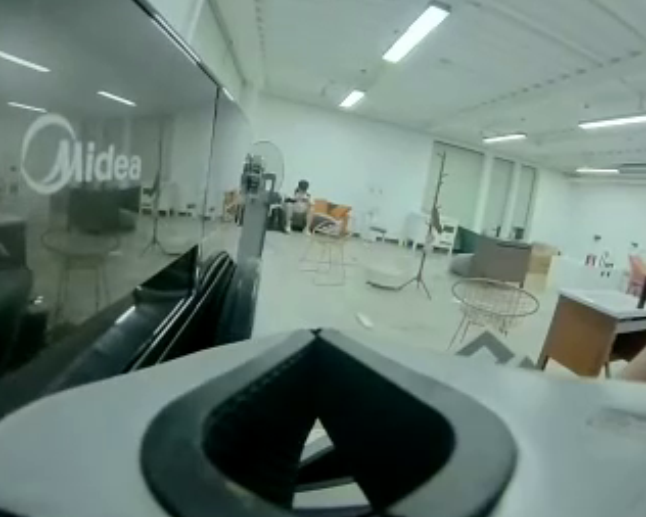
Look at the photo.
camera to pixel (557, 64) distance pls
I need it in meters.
Approximately 2.502 meters
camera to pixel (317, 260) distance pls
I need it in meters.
Approximately 4.044 meters
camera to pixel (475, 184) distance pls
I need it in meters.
Approximately 5.280 meters
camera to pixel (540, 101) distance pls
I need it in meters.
Approximately 3.200 meters
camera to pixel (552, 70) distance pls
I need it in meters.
Approximately 2.652 meters
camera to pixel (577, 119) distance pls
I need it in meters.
Approximately 3.723 meters
